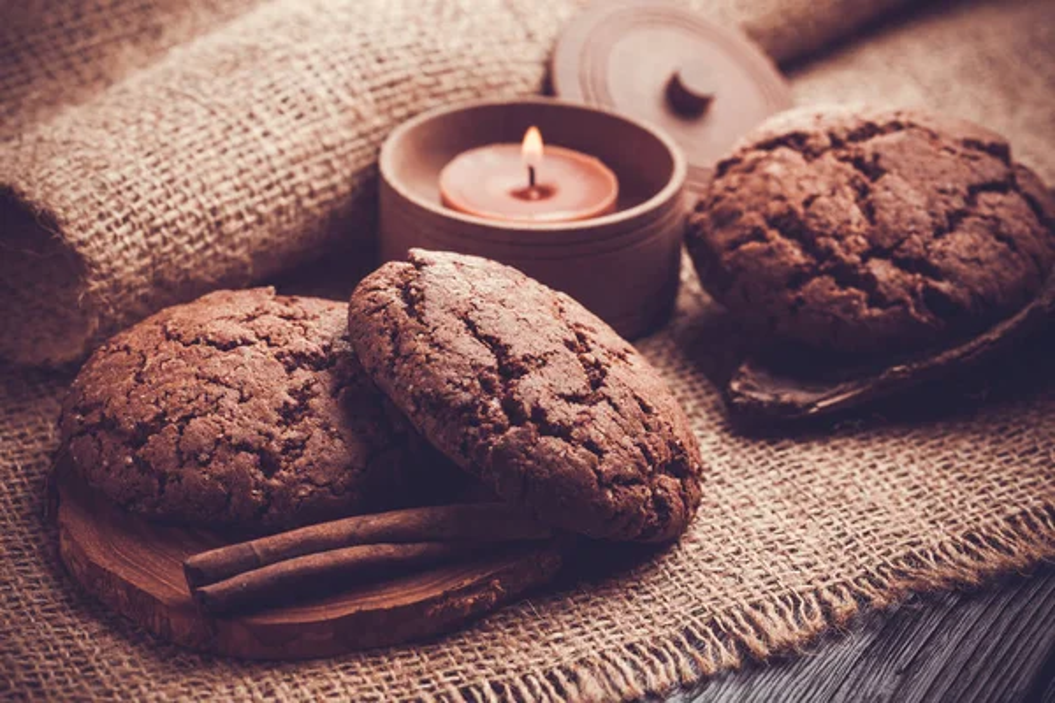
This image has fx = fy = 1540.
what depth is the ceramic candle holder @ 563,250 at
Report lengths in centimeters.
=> 36
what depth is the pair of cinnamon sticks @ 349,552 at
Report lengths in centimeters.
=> 29
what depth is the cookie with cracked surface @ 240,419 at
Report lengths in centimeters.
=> 30
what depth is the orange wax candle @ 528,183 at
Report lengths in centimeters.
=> 39
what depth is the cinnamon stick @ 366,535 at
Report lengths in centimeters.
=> 30
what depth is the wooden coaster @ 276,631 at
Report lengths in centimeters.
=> 29
